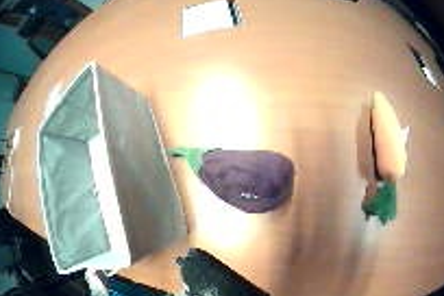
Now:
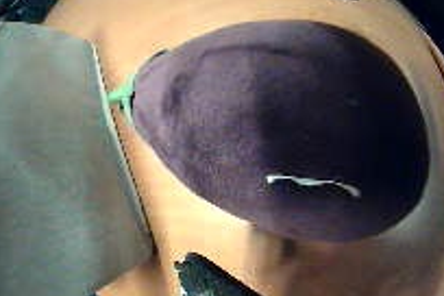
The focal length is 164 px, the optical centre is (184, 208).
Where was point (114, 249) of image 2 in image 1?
[175, 225]
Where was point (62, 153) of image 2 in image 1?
[155, 177]
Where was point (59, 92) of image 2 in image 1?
[146, 141]
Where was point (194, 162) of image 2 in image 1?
[225, 191]
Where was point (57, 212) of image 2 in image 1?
[158, 204]
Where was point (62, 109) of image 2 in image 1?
[150, 153]
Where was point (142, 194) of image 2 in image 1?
[184, 202]
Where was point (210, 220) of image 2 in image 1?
[218, 214]
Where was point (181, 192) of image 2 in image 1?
[206, 201]
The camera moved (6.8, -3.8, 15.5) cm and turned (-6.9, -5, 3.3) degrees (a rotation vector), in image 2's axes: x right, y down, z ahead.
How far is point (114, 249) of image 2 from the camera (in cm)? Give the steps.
Same point in image 1: (175, 225)
Lens distortion: small
Without the rotation = (175, 225) rotated by (6.9, 5, -3.3) degrees = (190, 205)
Disparity in x = 190 - 114 = 76 px
Pixels from centre = 190 - 184 = 6 px
Depth = (focal length · move right - pixels from centre · move ahead) / disparity = (164 · 6.8 - 6 · 15.5) / 76 = (1115.2 - 93) / 76 = 1022.2 / 76 = 13.5 cm
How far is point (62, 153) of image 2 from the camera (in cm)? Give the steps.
Same point in image 1: (155, 177)
Lens distortion: too large to triangulate
Depth ≈ 10.5 cm
